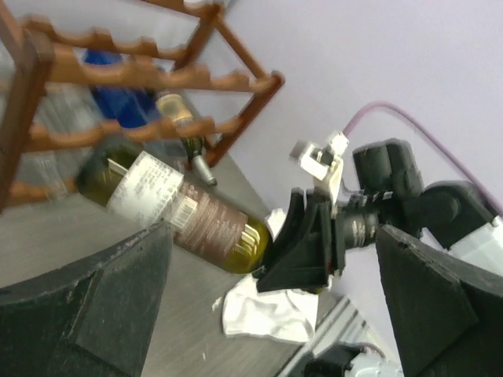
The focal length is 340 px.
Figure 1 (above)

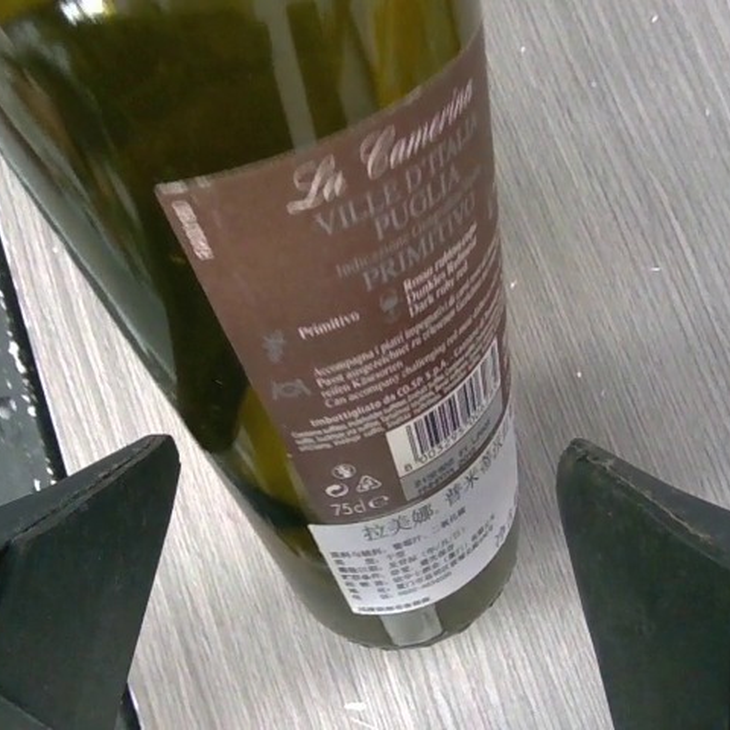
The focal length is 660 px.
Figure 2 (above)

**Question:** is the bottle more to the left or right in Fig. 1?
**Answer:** left

